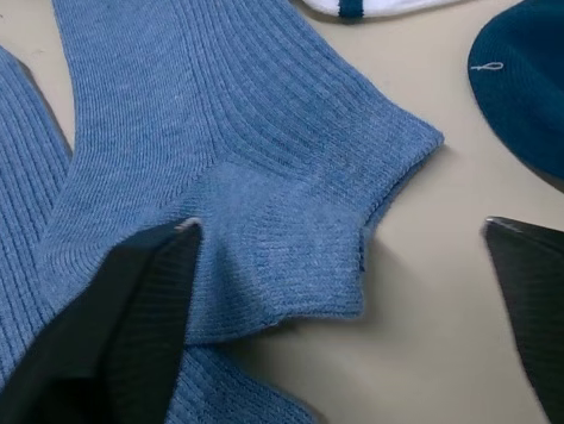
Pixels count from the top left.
### Estimate the distance between the camera and the spot at <349, 33>.
5.9 inches

### Find the distance between the spot at <264, 137> and the camera.
5.2 inches

### Measure the spot at <233, 269> to the spot at <430, 416>, straight line.
2.1 inches

### Does the spot at <240, 394> lie farther from the camera than the spot at <20, 184>? (Y/N)
N

### Along the viewing direction, how far away is the spot at <233, 269>?
4.5 inches

### is the camera less than 3 inches away from the spot at <544, 147>
(Y/N)
N

### How far is it from the spot at <264, 137> over to the spot at <20, 184>?
2.9 inches

### camera to the spot at <430, 416> distance pls
3.8 inches

